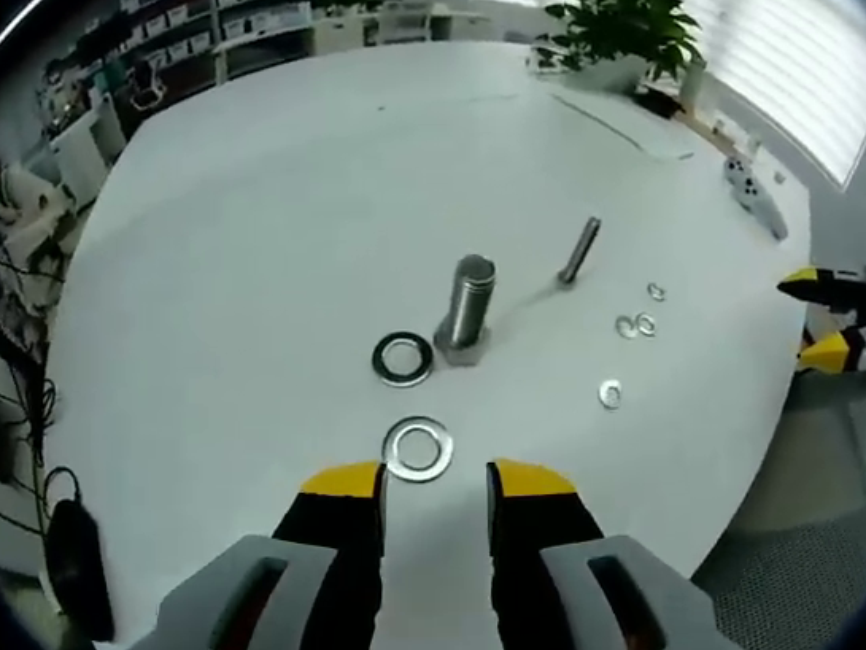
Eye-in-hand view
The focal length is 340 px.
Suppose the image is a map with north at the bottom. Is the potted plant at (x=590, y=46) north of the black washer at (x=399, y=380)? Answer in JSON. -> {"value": "no"}
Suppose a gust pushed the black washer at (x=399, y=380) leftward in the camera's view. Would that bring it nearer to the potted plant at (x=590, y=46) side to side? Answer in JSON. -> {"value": "no"}
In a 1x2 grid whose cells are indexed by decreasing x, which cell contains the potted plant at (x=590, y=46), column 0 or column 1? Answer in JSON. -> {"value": "column 0"}
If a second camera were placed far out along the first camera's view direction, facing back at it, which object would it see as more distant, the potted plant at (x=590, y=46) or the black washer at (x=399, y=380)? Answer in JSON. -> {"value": "the black washer"}
